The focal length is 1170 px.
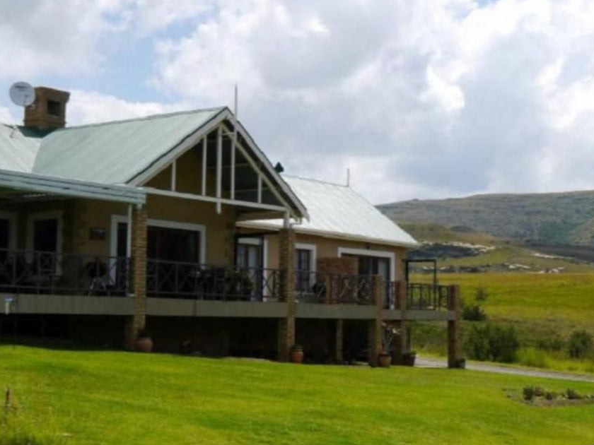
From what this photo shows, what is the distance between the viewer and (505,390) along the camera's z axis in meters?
25.2

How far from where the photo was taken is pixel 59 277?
83.8ft

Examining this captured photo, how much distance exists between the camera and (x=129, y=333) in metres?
25.0

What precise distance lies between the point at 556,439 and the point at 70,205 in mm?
12992

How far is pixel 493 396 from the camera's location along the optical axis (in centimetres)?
2290

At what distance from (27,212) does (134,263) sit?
152 inches

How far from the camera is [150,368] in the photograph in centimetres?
2011

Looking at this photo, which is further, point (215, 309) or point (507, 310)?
point (507, 310)

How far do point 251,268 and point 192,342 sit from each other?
99.9 inches

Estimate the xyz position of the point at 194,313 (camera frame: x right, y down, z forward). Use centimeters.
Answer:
(-235, 210, 2683)

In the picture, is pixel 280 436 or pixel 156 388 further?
pixel 156 388

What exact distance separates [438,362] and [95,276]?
1786 cm

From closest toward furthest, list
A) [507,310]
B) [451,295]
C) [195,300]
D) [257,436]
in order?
[257,436] < [195,300] < [451,295] < [507,310]

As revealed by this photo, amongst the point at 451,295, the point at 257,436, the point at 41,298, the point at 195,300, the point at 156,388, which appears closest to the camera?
the point at 257,436

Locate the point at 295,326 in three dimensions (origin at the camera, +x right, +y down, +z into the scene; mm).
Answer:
(-37, 3059, 34467)

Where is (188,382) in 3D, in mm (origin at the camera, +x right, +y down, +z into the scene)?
(-1733, 2557, 18667)

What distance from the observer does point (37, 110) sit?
105 ft

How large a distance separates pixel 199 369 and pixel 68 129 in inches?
462

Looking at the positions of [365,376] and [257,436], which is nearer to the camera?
[257,436]

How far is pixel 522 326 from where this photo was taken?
198 feet

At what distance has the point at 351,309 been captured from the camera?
32.0m

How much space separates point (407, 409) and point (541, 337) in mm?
37313

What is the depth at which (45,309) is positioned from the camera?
22.7 metres
